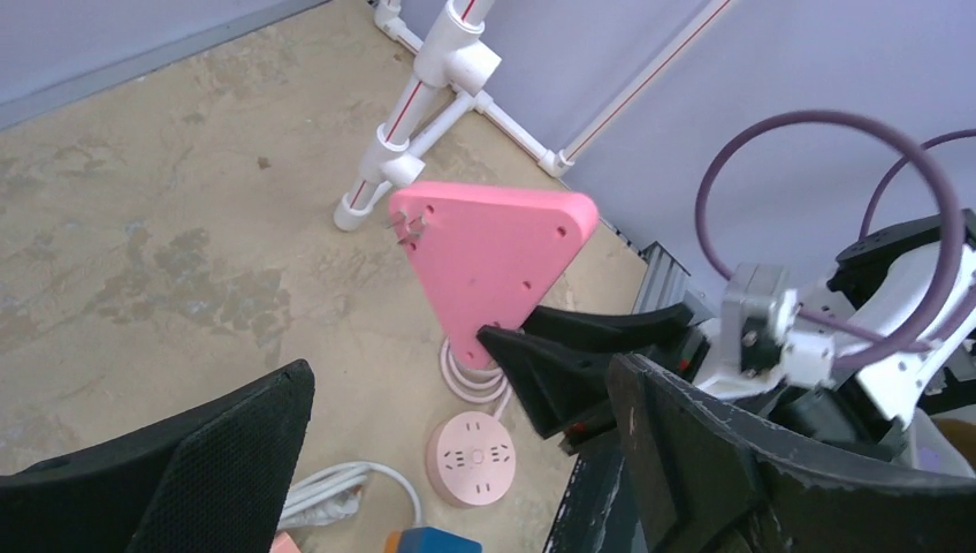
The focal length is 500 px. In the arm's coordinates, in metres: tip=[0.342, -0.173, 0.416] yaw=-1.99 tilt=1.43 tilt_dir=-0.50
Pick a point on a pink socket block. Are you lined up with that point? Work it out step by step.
Pink socket block: pixel (493, 239)
Going straight down, the gripper lands at: (266, 515)
Offset right in the picture ≈ 0.054 m
Offset up in the picture ≈ 0.118 m
Picture right, in the arm's axes = (cos(yaw), sin(yaw)) = (cos(-1.99), sin(-1.99)) = (-0.407, -0.913)
Picture up, in the arm's axes = (-sin(yaw), cos(yaw)) = (0.913, -0.407)
Move = offset right · picture right + offset up · picture up = 0.054 · (-0.407, -0.913) + 0.118 · (0.913, -0.407) = (0.086, -0.097) m
Goal = tip + move = (0.342, -0.173) + (0.086, -0.097) = (0.428, -0.270) m
Length of the move = √(0.086² + (-0.097)²) = 0.130 m
Lined up (within 0.02 m)? 0.130 ≥ 0.02, so no
